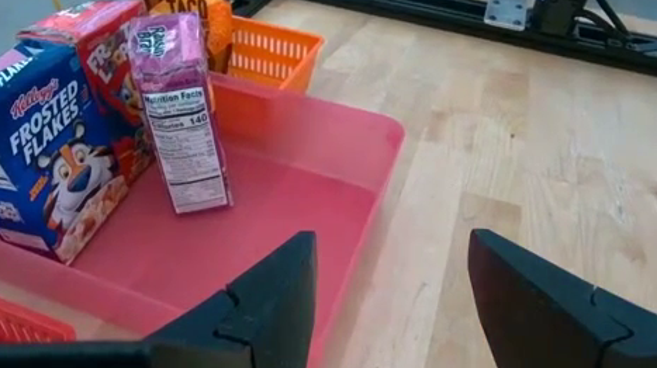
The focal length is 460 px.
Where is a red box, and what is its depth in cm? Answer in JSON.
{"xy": [86, 27], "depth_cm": 27.4}
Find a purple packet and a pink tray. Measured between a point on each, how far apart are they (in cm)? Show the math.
Purple packet: pixel (168, 56), depth ~ 25.6 cm
Pink tray: pixel (311, 163), depth ~ 37.5 cm
Offset in the image plane ~ 9.3 cm
Depth offset = 37.5 - 25.6 = 11.9 cm
Straight-line distance = sqrt(offset in the image plane**2 + depth offset**2) = sqrt(9.3**2 + 11.9**2) = 15.1 cm
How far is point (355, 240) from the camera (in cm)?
32.7
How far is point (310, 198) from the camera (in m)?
0.354
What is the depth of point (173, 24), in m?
0.278
